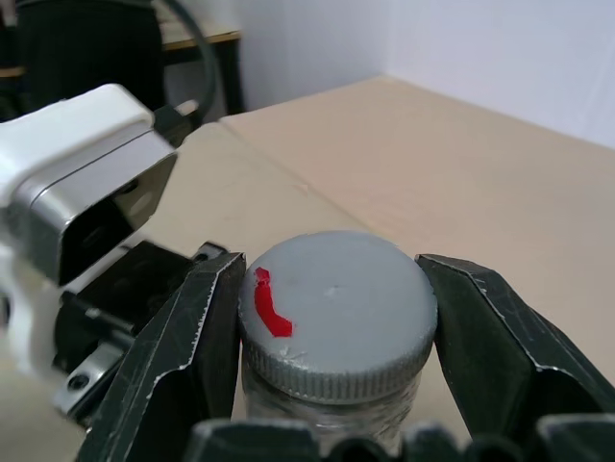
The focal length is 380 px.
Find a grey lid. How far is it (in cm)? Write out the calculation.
Pixel: (336, 307)
Edges: (240, 325), (435, 309)
Size in the image = sqrt((435 - 240)^2 + (325 - 309)^2) = 196 px
True size ≈ 4.3 cm
Distance = focal length * true size / size in the image = 380 * 4.3 / 196 = 8.3 cm
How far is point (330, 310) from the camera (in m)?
0.082
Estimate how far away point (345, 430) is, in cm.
7.7
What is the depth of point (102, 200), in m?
0.095
